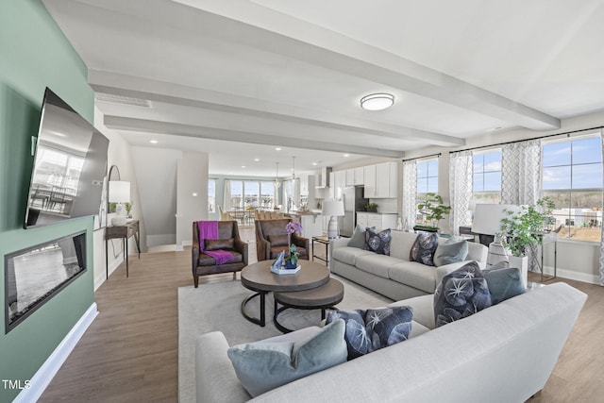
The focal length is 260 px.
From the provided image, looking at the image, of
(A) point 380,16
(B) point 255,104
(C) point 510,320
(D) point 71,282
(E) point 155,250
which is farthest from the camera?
(E) point 155,250

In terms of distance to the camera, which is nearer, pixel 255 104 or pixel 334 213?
pixel 255 104

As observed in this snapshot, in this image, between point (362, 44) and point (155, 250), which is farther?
point (155, 250)

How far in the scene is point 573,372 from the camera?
201 centimetres

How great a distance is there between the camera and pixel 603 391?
1.81 meters

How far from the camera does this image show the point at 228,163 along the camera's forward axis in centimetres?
966

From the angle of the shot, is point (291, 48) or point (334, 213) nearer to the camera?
point (291, 48)

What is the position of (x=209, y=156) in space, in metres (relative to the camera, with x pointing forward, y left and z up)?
(7.91, 2.76, 1.36)

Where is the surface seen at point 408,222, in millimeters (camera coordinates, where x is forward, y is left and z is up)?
(6812, -2747, -537)

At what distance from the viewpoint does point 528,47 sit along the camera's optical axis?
7.41 ft

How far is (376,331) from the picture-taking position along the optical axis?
3.85 ft

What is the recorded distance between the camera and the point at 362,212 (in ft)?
26.1

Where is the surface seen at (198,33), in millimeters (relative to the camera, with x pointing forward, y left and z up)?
(2037, 800, 1300)

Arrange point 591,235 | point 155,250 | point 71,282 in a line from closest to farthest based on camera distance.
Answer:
point 71,282, point 591,235, point 155,250

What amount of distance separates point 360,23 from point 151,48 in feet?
5.87

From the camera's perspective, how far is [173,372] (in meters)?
1.98

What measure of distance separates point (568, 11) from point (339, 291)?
2769mm

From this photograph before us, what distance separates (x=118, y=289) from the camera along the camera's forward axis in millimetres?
3703

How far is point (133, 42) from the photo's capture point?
2223mm

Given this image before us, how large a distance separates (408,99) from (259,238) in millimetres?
3154

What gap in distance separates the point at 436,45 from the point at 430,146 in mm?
4482

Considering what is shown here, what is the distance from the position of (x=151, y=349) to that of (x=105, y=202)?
9.77ft

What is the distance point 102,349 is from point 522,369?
3.04 metres
